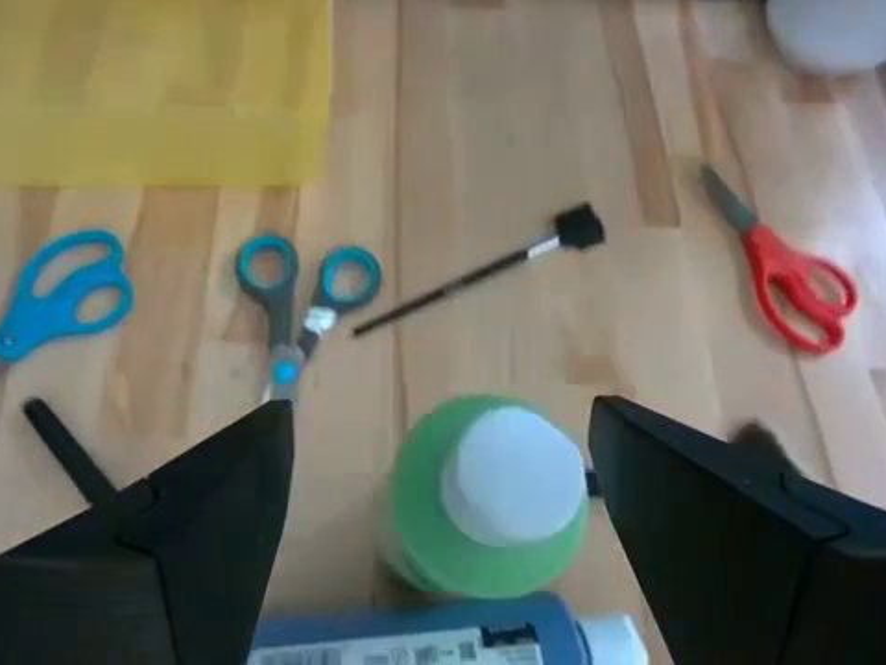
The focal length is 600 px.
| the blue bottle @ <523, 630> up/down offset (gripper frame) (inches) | 4.7 down |
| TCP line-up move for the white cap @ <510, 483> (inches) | 0.5 to the right / 0.5 down |
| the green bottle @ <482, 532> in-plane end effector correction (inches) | 0.2 to the right / 0.9 down |
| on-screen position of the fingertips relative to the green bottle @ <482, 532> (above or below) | above |
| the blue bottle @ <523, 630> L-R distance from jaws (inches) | 1.4 to the right |
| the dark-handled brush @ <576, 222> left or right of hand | right |
